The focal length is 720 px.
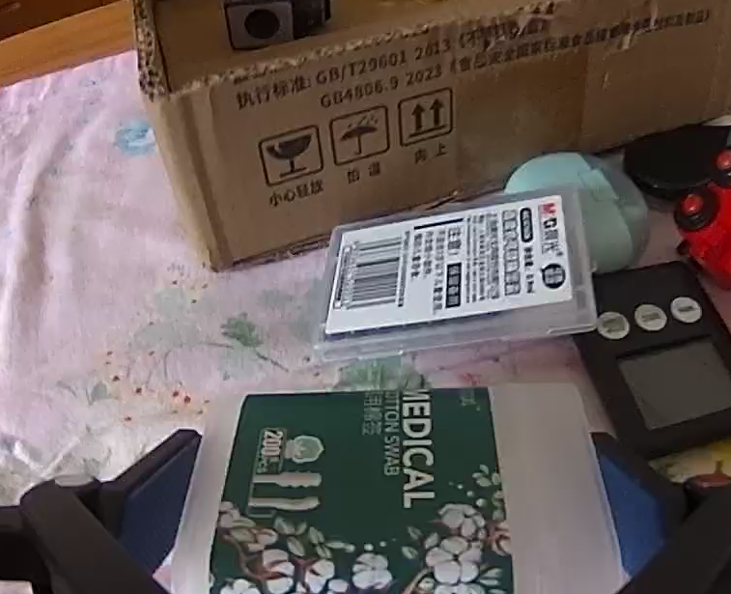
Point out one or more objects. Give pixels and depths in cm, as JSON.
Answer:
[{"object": "swab tub", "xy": [384, 503], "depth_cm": 12.6}, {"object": "cardboard box", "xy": [500, 107], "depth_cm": 24.6}]

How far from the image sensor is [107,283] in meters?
0.258

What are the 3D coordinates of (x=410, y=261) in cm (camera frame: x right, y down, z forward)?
(1.4, -1.1, 22.9)

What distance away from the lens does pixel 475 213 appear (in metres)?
0.233

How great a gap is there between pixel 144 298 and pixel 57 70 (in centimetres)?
21.3

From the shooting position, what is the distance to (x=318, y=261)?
257 mm

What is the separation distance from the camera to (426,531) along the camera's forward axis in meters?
0.122

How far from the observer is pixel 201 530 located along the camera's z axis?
12.2cm

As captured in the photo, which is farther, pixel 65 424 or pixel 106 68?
pixel 106 68

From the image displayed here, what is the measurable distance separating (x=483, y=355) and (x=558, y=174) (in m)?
0.076

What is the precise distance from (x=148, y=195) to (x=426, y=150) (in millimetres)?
122

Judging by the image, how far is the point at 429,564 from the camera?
0.117 m

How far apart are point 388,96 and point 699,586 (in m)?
0.187

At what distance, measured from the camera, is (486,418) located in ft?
0.462

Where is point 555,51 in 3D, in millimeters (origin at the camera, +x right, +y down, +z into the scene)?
(67, -86, 237)

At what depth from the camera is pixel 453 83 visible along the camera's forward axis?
23.1cm

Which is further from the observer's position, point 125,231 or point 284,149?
point 125,231

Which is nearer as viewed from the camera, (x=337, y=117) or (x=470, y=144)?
(x=337, y=117)
